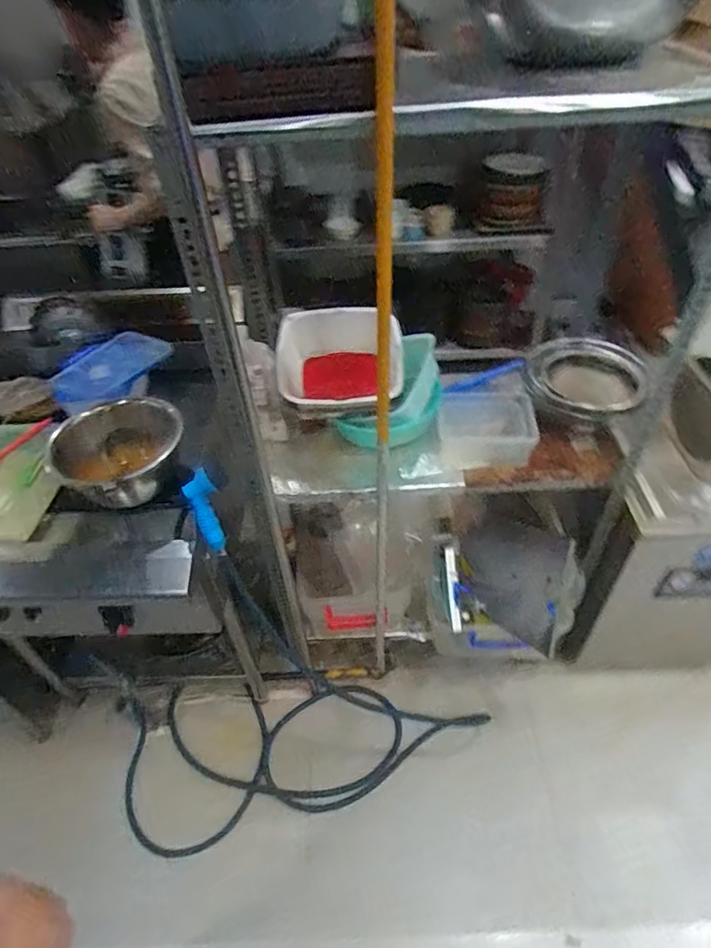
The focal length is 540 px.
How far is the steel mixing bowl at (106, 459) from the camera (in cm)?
105.8
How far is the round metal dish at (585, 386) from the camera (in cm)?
120.6
